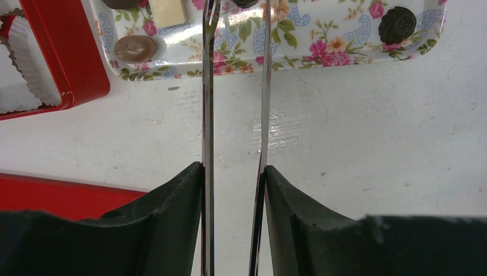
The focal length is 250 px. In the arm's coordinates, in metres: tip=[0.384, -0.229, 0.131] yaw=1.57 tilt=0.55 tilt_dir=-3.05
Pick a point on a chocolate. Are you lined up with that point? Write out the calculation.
Chocolate: at (134, 46)
Where the gripper would land: (245, 119)
Offset right in the picture ≈ -0.098 m
Offset up in the picture ≈ 0.072 m
Picture right, in the arm's axes = (cos(yaw), sin(yaw)) = (cos(1.57), sin(1.57)) = (0.001, 1.000)
Picture up, in the arm's axes = (-sin(yaw), cos(yaw)) = (-1.000, 0.001)
Move = offset right × picture right + offset up × picture up = -0.098 × (0.001, 1.000) + 0.072 × (-1.000, 0.001) = (-0.072, -0.098) m
Goal = tip + move = (0.384, -0.229) + (-0.072, -0.098) = (0.312, -0.327) m
Distance to move = √((-0.072)² + (-0.098)²) = 0.122 m
Lined up (within 0.02 m)? 0.122 ≥ 0.02, so no
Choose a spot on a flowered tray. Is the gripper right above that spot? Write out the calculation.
Flowered tray: at (325, 33)
Where the gripper would land: (245, 119)
Offset right in the picture ≈ 0.073 m
Offset up in the picture ≈ 0.083 m
Picture right, in the arm's axes = (cos(yaw), sin(yaw)) = (cos(1.57), sin(1.57)) = (0.001, 1.000)
Picture up, in the arm's axes = (-sin(yaw), cos(yaw)) = (-1.000, 0.001)
Move = offset right × picture right + offset up × picture up = 0.073 × (0.001, 1.000) + 0.083 × (-1.000, 0.001) = (-0.083, 0.073) m
Goal = tip + move = (0.384, -0.229) + (-0.083, 0.073) = (0.301, -0.156) m
Distance to move = √((-0.083)² + 0.073²) = 0.111 m
Lined up (within 0.02 m)? 0.111 ≥ 0.02, so no
